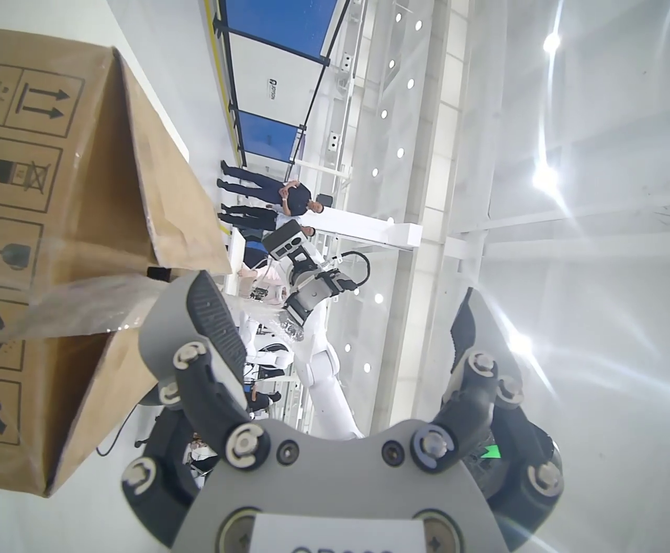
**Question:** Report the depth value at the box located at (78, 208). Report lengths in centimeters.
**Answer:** ~11.7 centimeters

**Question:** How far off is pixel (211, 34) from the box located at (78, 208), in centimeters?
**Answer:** ~315.6 centimeters

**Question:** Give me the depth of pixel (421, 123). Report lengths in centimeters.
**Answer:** ~539.1 centimeters

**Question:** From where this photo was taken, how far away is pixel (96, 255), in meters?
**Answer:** ~0.135 meters

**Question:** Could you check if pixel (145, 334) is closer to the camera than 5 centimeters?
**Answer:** no

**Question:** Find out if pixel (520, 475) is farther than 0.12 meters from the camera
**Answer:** no

